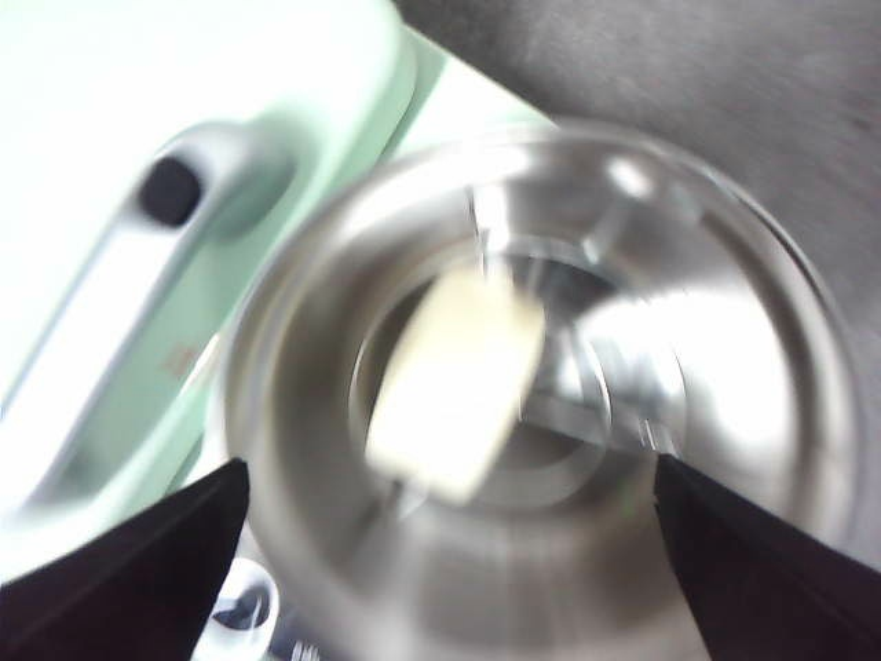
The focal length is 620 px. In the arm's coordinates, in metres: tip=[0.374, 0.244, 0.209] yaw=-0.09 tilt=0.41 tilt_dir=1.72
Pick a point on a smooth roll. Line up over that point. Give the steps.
Smooth roll: pixel (454, 379)
Spot straight below the gripper: (471, 439)
Gap right in the image ≈ -0.005 m
Gap up in the image ≈ 0.017 m
Image right, in the arm's axes = (cos(yaw), sin(yaw)) = (cos(-0.09), sin(-0.09)) = (0.996, -0.090)
Image up, in the arm's axes = (-sin(yaw), cos(yaw)) = (0.090, 0.996)
Move = gap right × image right + gap up × image up = -0.005 × (0.996, -0.090) + 0.017 × (0.090, 0.996) = (-0.003, 0.017) m
Target = tip + move = (0.374, 0.244) + (-0.003, 0.017) = (0.371, 0.261) m
Distance to move = √((-0.003)² + 0.017²) = 0.017 m
Lined up already (within 0.02 m)? 0.017 < 0.02, so yes
